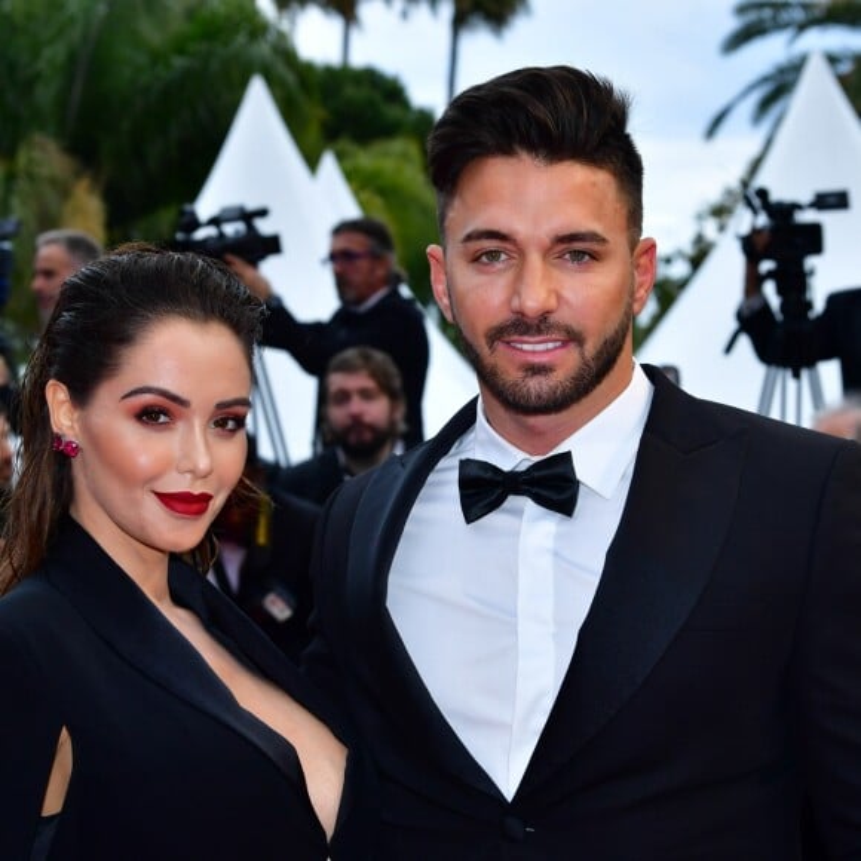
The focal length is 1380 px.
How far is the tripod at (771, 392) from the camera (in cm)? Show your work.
Opposite edges: (758, 401), (824, 401)
Actual size ≈ 28.6 cm
Apparent size = 824 − 758 = 66 px
Depth = focal length × actual size ÷ apparent size = 1380 × 28.6 ÷ 66 = 598.0 cm
